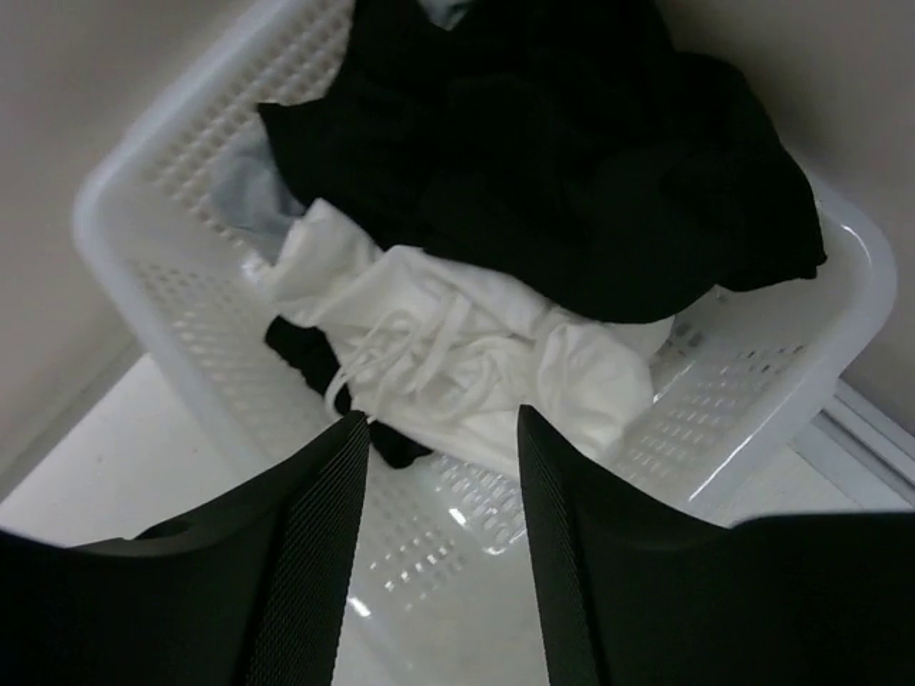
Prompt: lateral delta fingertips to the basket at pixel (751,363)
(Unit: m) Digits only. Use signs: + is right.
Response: 0.140

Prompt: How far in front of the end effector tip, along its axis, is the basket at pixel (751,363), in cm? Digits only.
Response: 7.8

